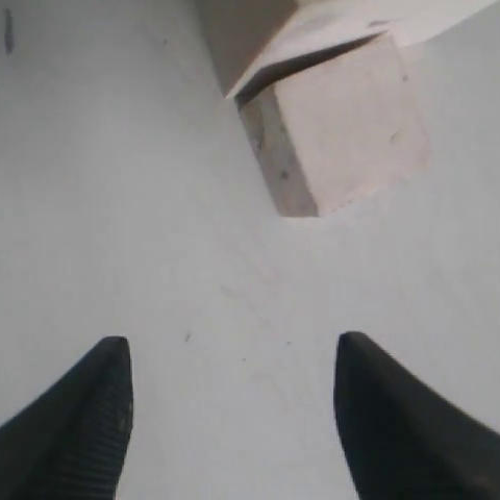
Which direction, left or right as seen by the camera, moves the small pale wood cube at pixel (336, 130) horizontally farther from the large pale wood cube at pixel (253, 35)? right
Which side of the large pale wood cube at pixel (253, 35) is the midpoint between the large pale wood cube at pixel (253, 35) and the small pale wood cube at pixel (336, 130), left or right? right
